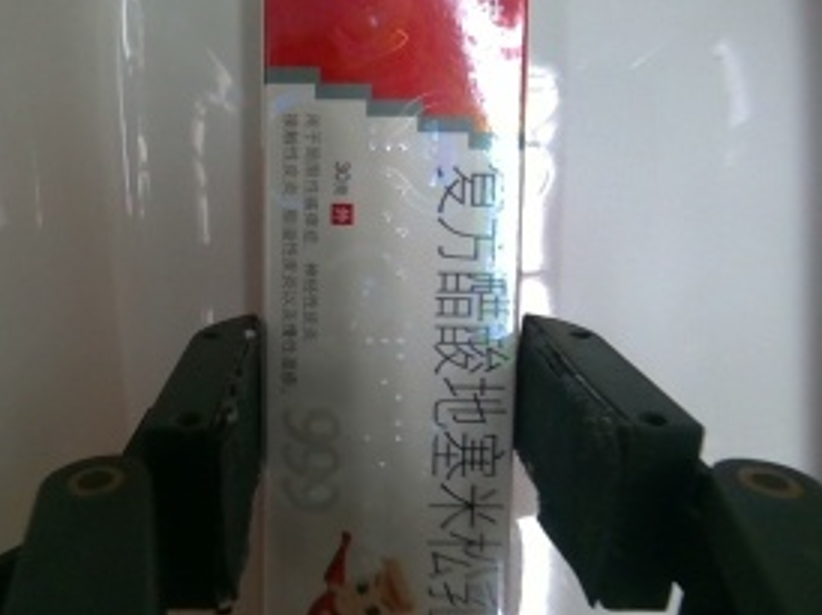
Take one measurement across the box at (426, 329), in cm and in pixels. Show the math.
Physical span ≈ 3.2 cm
Opposite edges: (269, 329), (515, 330)
Apparent span = √((515 − 269)² + (330 − 329)²) = 246 px
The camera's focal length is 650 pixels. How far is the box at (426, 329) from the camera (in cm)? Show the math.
Depth = focal length × physical span ÷ apparent span = 650 × 3.2 ÷ 246 = 8.5 cm
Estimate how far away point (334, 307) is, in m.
0.09
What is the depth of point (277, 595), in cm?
8.7
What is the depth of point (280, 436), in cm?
8.7
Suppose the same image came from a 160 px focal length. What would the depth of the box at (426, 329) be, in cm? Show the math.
Depth = focal length × physical span ÷ apparent span = 160 × 3.2 ÷ 246 = 2.1 cm
